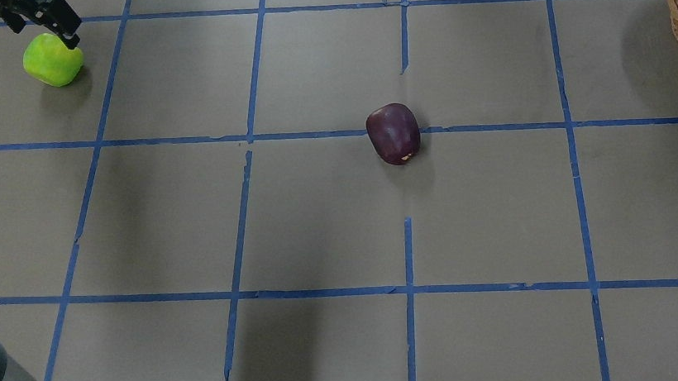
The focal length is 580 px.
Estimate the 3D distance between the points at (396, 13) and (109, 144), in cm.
50.6
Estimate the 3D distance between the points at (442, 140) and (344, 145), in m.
0.150
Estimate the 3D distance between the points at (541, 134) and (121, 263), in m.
0.642
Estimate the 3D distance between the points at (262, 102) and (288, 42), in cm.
11.7
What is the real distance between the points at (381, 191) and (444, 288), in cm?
16.6
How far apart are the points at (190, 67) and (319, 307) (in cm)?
45.3
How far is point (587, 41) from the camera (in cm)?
93.7
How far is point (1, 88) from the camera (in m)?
0.955
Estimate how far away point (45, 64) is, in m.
0.897
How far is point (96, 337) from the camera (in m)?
0.781
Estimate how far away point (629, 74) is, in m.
0.903
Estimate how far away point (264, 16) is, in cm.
98.8
